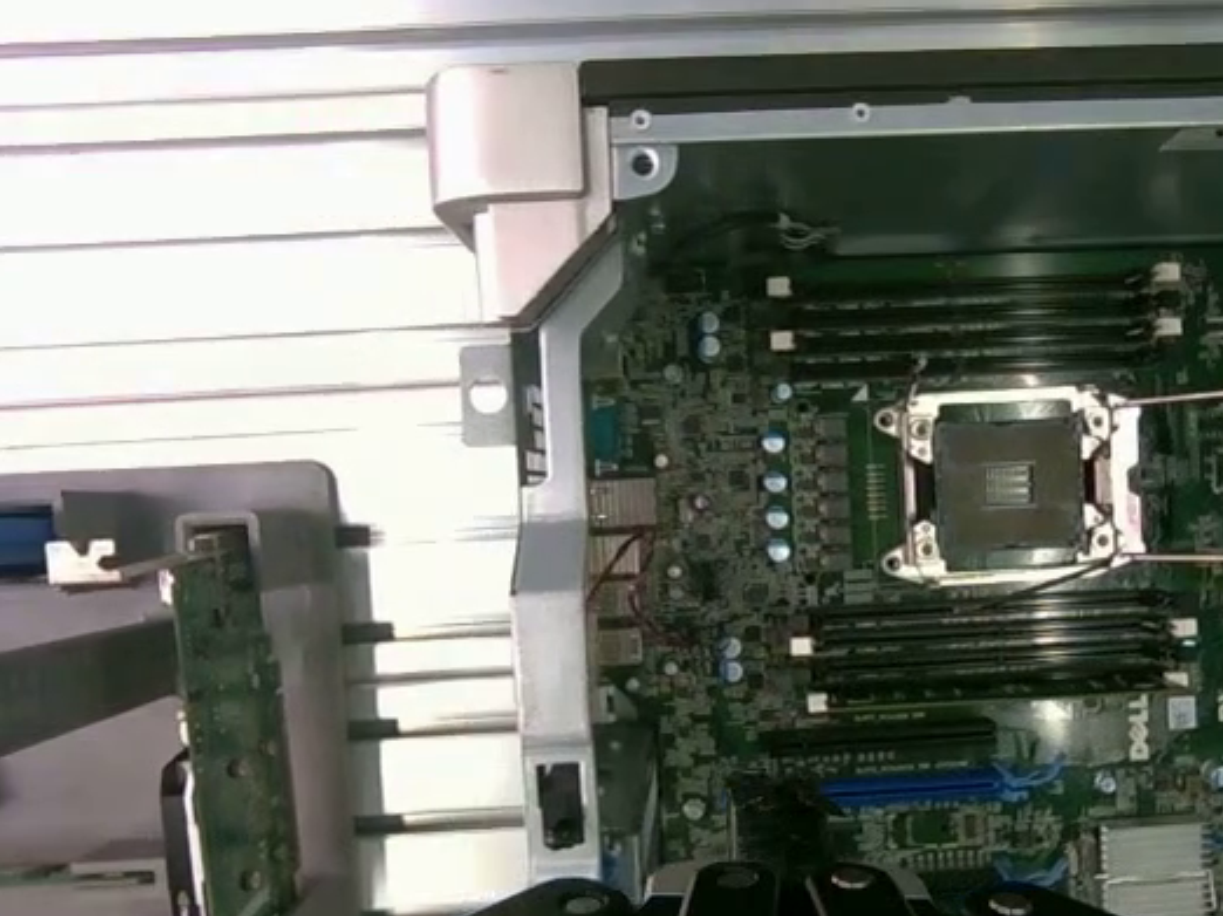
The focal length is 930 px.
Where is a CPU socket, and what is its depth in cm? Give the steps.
Position in the image: (1020, 493)
Edge pixels: (904, 490), (1131, 479)
Apparent span = sqrt((1131 - 904)^2 + (490 - 479)^2) = 227 px
Actual span ≈ 8.7 cm
Depth = focal length * actual span / apparent span = 930 * 8.7 / 227 = 35.6 cm
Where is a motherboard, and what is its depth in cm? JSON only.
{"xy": [973, 544], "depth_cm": 36.0}
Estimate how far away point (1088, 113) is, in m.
0.21
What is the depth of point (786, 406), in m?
0.36
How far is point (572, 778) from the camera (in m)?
0.21
